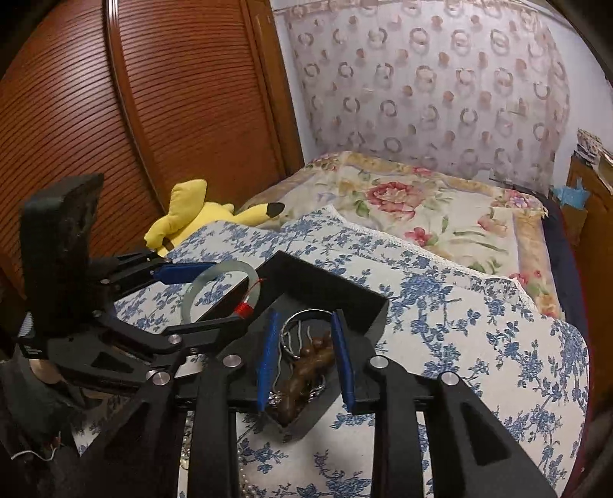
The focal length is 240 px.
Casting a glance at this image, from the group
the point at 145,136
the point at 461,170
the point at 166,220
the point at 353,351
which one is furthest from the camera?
the point at 461,170

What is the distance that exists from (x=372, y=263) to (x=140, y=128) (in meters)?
0.87

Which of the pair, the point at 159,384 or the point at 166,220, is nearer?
the point at 159,384

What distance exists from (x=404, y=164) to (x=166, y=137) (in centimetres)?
118.8

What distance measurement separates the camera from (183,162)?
31.43 inches

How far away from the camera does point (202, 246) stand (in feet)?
1.33

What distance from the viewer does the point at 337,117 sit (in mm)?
1812

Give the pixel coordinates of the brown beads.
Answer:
(312,365)

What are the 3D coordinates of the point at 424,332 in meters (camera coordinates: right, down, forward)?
(0.119, 0.074, 0.207)

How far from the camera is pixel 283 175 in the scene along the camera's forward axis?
133.5cm

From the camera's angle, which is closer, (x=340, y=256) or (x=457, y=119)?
(x=340, y=256)

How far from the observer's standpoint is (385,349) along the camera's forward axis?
0.20m

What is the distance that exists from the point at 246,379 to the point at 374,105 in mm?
2059

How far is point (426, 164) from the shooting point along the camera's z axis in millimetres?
1665

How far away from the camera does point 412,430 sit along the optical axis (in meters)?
0.05

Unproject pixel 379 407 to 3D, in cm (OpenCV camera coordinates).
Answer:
(2.4, 4.7, 6.2)

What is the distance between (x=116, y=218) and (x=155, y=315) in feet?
2.09

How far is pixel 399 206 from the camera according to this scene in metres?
0.89
